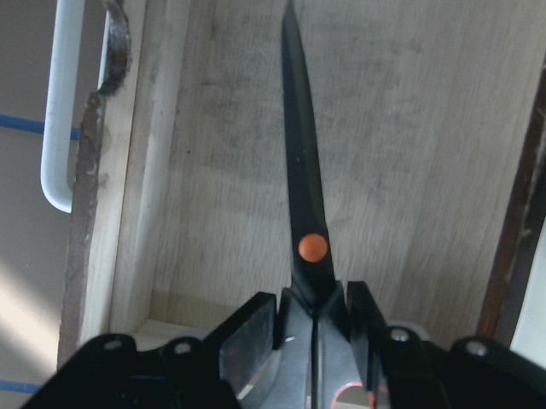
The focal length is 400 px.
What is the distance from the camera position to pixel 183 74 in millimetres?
233

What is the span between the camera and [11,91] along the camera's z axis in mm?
325

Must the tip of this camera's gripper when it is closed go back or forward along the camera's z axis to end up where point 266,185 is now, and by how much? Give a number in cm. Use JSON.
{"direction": "forward", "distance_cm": 8.0}

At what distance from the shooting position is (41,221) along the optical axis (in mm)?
343

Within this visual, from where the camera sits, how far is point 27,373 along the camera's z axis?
0.363 metres

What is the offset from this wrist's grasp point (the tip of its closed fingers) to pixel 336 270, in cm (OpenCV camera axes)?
(2.3, 0.3, 8.4)

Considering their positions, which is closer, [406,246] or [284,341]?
[284,341]

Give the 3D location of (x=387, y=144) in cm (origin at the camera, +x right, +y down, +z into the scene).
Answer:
(6.3, -3.4, 23.3)

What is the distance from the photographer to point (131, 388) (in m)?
0.091

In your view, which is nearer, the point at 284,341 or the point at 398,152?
the point at 284,341

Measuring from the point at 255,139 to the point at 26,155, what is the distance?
22.1 centimetres

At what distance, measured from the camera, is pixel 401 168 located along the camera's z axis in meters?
0.234

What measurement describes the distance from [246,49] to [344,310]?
0.520 ft

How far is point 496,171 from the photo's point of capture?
0.764ft

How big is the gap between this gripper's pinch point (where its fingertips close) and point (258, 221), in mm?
91

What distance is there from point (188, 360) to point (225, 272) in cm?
14.6

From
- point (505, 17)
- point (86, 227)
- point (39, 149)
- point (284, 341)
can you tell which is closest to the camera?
point (284, 341)

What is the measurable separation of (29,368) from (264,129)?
1.049ft

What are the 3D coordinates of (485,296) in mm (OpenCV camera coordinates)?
(87, 40, 169)

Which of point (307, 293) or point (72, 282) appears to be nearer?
point (307, 293)

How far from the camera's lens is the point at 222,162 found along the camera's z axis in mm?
239

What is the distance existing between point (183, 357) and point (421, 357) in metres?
0.060

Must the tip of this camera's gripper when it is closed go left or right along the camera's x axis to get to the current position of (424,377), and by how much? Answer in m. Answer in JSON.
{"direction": "right", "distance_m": 0.019}

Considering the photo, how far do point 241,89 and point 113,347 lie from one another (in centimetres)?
16.7

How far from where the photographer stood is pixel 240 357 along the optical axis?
101 millimetres

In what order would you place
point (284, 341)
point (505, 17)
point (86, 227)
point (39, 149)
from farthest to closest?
point (39, 149) > point (505, 17) > point (86, 227) > point (284, 341)

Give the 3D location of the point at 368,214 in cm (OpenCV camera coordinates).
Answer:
(5.3, 0.7, 23.9)
